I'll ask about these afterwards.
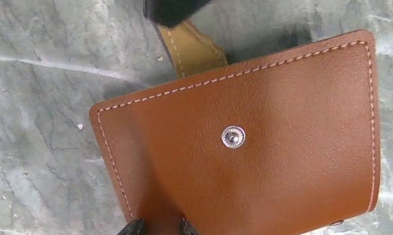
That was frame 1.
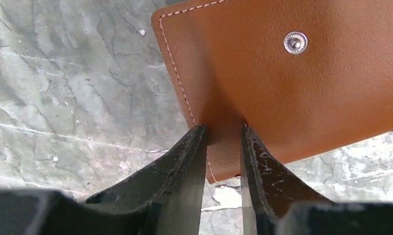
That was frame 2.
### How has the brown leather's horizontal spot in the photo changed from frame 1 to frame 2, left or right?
right

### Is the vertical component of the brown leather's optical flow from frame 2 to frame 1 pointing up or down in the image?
down

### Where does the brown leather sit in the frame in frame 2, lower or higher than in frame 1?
higher

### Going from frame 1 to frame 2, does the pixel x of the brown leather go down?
no

